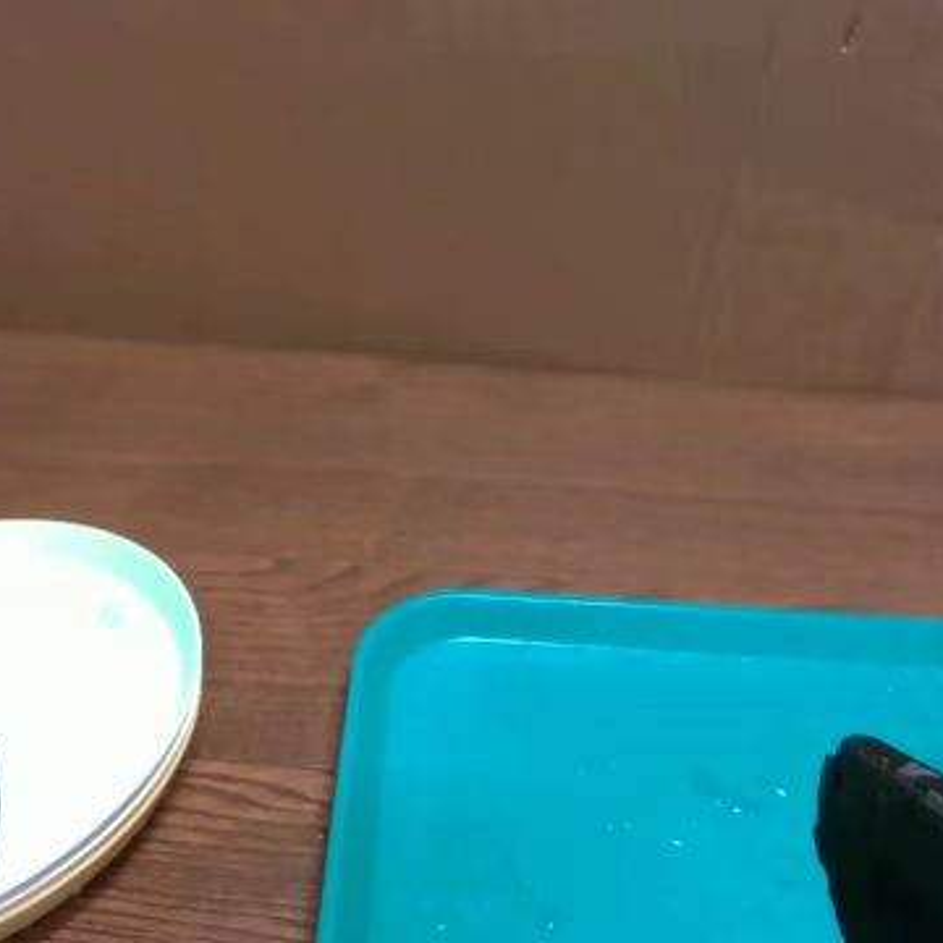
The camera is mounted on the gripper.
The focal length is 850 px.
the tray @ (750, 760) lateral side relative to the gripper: right
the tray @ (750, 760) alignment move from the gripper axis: right: 12.4 cm / down: 15.8 cm
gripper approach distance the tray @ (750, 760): 16.1 cm
